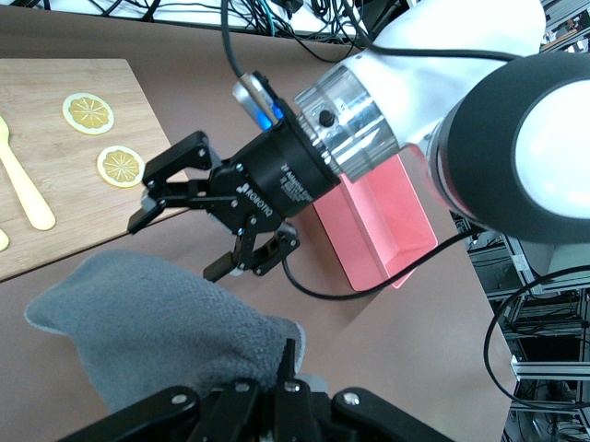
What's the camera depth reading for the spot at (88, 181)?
about 0.459 metres
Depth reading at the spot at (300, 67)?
about 0.873 metres
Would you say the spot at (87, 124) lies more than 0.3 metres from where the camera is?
yes
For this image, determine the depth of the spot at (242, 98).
about 0.290 metres
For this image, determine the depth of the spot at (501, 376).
about 1.175 metres
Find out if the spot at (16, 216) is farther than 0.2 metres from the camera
yes
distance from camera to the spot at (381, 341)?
about 0.797 metres
